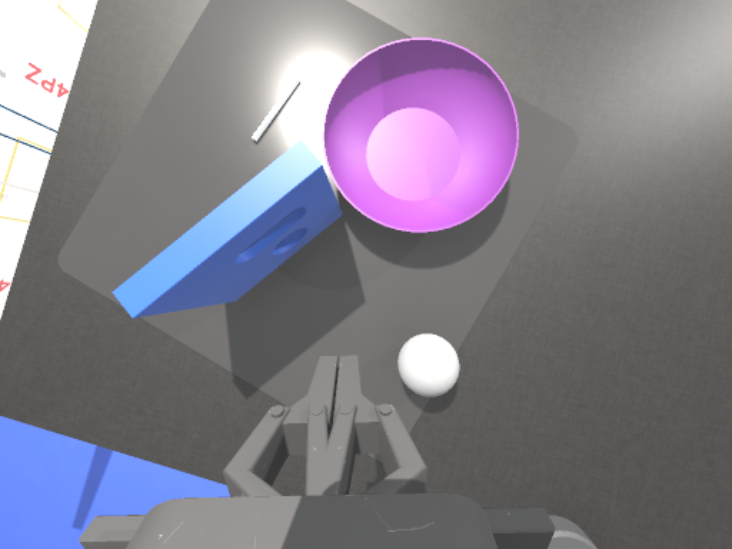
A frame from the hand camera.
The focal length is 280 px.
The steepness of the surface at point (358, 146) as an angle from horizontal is 32 degrees.
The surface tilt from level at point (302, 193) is 90 degrees.
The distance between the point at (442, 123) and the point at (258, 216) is 227 mm.
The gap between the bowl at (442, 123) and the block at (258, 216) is 7 mm.
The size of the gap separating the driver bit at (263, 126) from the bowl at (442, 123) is 66 mm.
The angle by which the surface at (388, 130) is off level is 0 degrees.
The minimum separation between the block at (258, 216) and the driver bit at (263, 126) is 97 mm.
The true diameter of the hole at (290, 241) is 38 mm.
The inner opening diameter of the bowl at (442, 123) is 173 mm.
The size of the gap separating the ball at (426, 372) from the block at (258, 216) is 140 mm.
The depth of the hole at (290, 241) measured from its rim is 10 mm.
